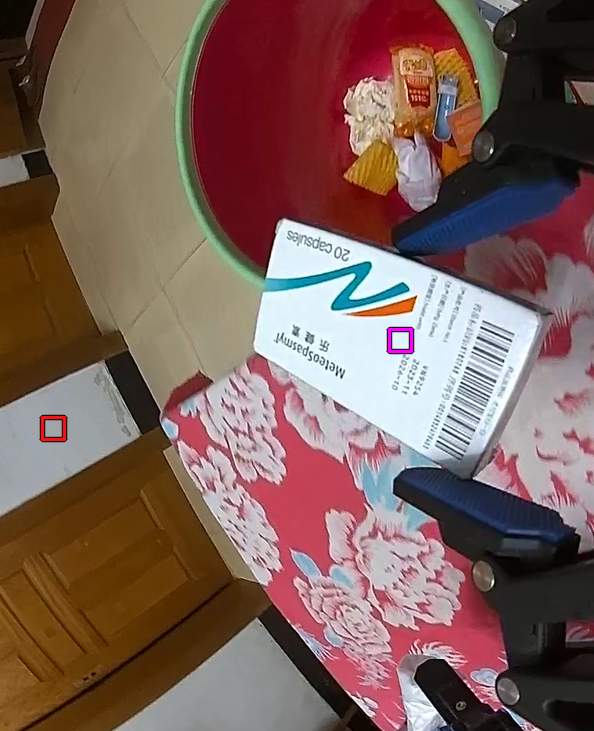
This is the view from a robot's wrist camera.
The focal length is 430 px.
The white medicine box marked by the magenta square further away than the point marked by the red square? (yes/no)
no
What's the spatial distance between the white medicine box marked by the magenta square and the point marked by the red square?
166.6 centimeters
